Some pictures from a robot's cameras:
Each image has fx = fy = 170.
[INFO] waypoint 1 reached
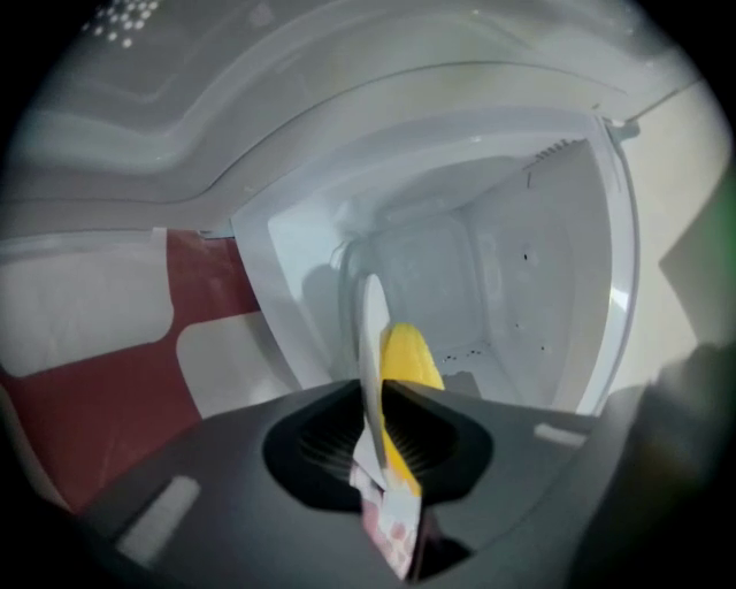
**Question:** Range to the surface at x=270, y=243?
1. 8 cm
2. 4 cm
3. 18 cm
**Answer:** 1

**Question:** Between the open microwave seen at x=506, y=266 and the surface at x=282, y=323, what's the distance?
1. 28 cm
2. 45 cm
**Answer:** 1

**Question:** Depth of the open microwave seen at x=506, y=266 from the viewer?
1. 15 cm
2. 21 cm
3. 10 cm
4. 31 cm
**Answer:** 2

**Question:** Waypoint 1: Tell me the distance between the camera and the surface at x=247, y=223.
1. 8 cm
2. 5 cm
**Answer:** 1

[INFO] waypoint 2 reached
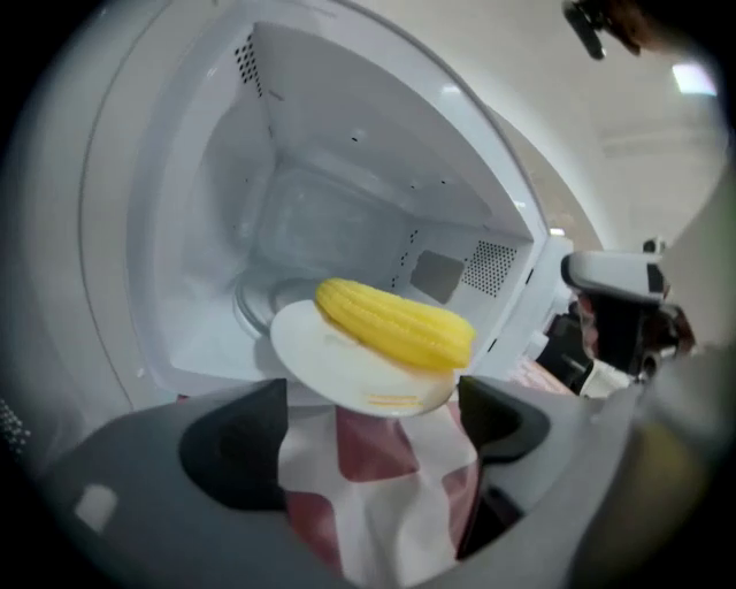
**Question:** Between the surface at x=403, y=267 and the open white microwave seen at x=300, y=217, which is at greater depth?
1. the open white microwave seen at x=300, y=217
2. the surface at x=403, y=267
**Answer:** 2

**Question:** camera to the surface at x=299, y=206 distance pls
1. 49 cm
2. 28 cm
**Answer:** 2

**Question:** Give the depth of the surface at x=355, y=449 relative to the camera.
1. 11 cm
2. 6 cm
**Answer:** 1

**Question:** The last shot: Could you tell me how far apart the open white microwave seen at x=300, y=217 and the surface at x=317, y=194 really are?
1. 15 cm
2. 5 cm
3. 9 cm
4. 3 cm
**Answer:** 2

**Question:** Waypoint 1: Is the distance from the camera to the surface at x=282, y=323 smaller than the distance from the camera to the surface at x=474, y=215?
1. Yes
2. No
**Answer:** 1

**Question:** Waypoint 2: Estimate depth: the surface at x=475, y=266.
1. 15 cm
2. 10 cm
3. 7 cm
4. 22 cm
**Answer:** 4

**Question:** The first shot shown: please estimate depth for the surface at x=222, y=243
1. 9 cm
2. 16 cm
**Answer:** 1

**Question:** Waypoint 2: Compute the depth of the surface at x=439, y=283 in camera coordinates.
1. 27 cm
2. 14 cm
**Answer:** 1

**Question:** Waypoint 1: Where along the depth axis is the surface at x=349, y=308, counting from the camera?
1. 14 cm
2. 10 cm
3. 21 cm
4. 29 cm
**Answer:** 1

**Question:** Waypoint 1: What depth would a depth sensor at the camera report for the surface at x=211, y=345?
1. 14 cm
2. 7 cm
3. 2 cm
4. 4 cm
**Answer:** 2

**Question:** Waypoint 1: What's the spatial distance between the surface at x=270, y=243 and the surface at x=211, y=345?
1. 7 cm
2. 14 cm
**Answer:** 1

